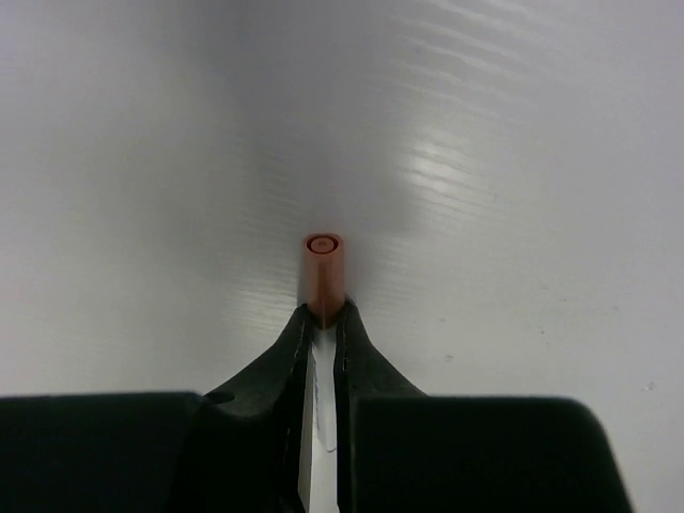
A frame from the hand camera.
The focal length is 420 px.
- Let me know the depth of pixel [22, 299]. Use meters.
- 0.150 meters.
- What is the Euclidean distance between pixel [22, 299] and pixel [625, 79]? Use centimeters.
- 19.7 centimeters.
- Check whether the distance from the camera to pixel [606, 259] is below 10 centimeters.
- No.
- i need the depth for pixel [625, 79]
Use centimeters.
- 9.8 centimeters.
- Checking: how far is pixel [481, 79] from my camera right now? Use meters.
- 0.099 meters.
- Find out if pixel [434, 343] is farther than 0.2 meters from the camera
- No.
